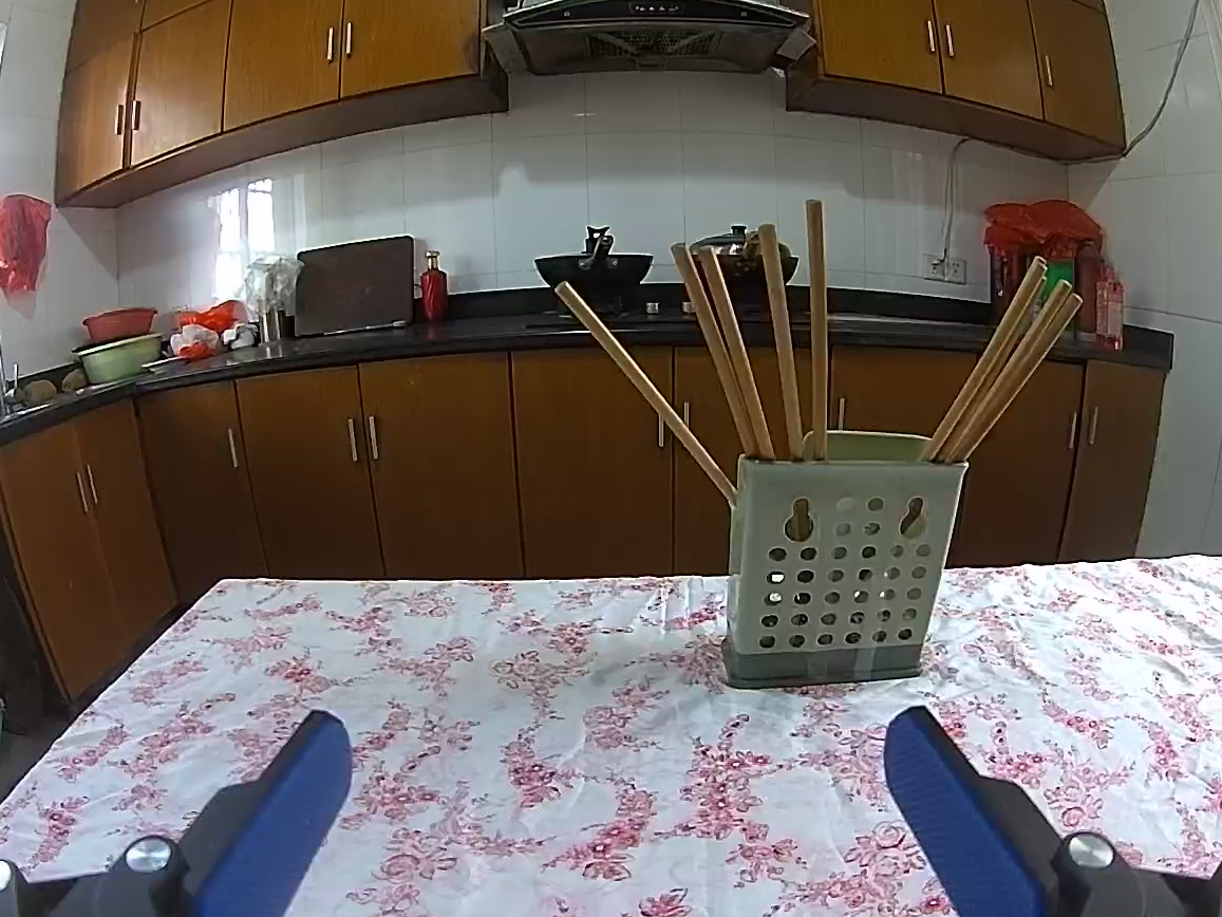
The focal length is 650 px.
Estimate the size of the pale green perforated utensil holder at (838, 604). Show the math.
True size ≈ 15.4 cm
Edges: (837, 681), (852, 432)
Apparent size = √((852 - 837)² + (681 - 432)²) = 249 px
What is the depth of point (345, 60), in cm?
130.9
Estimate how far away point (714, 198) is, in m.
1.81
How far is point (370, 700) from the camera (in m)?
0.37
